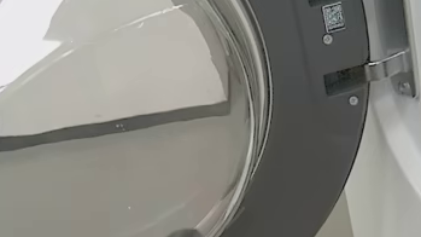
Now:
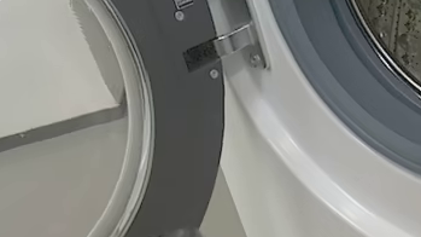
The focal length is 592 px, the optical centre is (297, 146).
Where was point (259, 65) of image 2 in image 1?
[408, 93]
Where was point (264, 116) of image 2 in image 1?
[402, 144]
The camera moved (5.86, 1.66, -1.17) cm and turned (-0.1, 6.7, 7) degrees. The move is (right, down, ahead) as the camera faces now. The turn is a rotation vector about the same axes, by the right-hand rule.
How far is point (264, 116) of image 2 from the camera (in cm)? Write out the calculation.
Same point in image 1: (402, 144)
Lens distortion: small
Without the rotation = (402, 144) rotated by (0.1, -6.7, -7) degrees = (331, 135)
Shift in x = 331 - 264 = 67 px
Pixels from centre = 331 - 297 = 34 px
Depth = (focal length × move right - pixels from centre × move ahead) / shift = (592 × 5.86 - 34 × (-1.17)) / 67 = (3469.12 - (-39.78)) / 67 = 3508.9 / 67 = 52.4 cm
